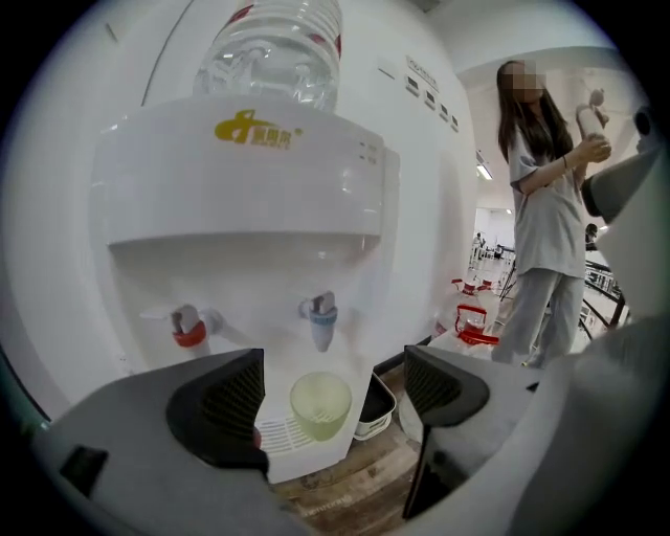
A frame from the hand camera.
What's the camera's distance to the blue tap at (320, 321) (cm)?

approximately 13.1 centimetres

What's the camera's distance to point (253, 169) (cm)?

approximately 9.4 centimetres

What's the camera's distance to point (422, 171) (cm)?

approximately 58.7 centimetres

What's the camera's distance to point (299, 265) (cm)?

approximately 16.4 centimetres

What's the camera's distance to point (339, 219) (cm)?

approximately 13.5 centimetres

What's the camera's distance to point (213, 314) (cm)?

approximately 13.4 centimetres

